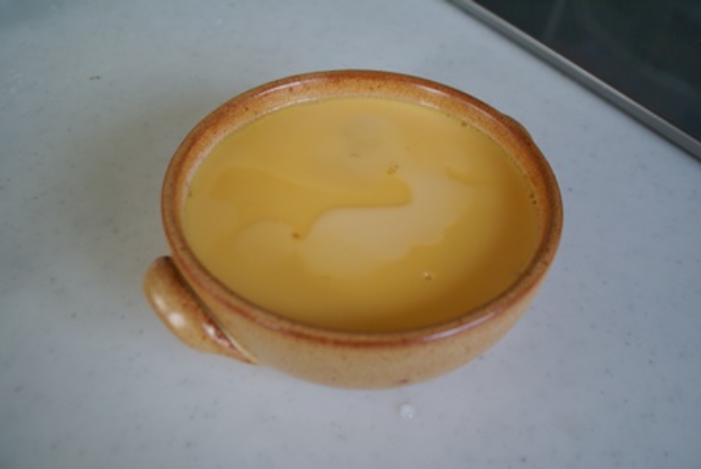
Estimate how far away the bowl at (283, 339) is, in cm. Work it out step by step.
Edges: (162, 222), (564, 222)
Real size ≈ 15.6 cm
Size in pixels = 564 - 162 = 402 px
Focal length ≈ 700 px
Distance from the camera = focal length × real size / size in pixels = 700 × 15.6 / 402 = 27.2 cm
